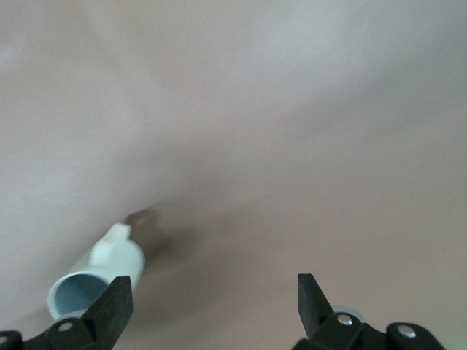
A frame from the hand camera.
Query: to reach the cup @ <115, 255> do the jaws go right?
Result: Nope.
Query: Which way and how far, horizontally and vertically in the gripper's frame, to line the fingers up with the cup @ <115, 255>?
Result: Left 132 mm, then down 56 mm.
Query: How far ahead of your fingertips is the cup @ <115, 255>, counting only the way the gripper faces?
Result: 170 mm.
